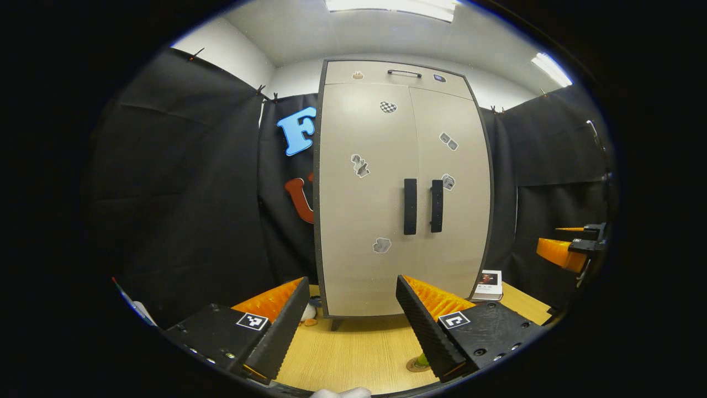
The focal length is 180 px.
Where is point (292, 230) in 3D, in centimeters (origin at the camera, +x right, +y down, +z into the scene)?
(-35.9, 19.9, 99.4)

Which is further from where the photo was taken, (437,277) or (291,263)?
(291,263)

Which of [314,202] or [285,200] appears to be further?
[285,200]

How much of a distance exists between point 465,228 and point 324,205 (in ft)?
1.251

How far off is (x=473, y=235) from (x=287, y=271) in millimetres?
1062

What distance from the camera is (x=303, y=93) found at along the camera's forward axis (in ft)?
3.658

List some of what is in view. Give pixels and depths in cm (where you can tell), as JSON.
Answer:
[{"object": "tall flat cabinet", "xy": [400, 188], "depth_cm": 40.1}, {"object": "round coaster", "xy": [413, 367]}, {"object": "smooth wooden table", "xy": [353, 354]}]

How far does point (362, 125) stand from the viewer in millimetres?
397

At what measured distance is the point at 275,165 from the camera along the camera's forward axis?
3.152 feet

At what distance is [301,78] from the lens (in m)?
1.152

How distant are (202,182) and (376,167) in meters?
0.732

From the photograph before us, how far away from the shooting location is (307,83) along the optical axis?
1.146 meters

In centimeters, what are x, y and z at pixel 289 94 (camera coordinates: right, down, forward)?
(-52.5, -100.3, 113.7)

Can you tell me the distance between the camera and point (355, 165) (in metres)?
0.398

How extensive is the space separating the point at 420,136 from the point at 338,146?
8.17 inches

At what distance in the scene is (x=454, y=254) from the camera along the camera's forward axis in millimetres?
411

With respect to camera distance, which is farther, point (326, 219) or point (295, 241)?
point (295, 241)

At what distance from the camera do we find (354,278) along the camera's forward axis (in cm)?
40.8
